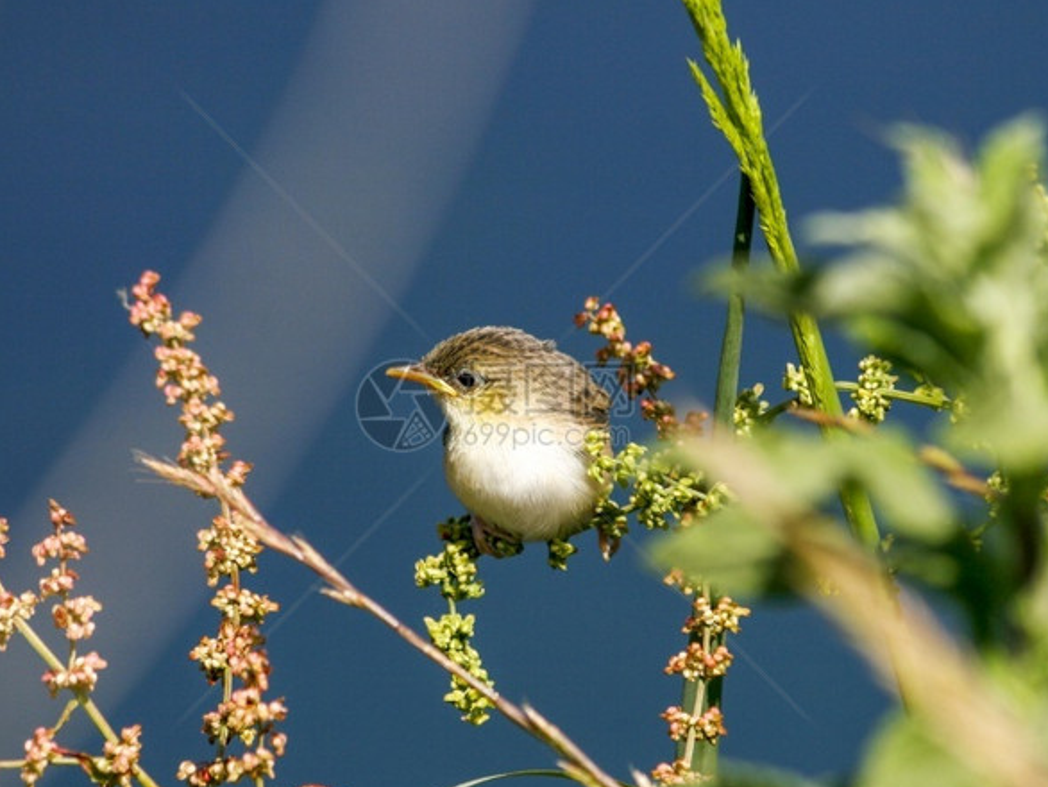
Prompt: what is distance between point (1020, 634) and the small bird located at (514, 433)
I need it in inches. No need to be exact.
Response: 14 inches.

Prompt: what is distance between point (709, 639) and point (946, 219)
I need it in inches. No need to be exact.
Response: 5 inches.

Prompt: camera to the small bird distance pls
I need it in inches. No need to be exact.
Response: 24 inches.

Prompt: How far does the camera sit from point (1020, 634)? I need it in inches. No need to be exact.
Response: 10 inches.

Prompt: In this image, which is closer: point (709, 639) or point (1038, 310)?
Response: Point (1038, 310).

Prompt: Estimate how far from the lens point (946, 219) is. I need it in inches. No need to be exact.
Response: 10 inches.

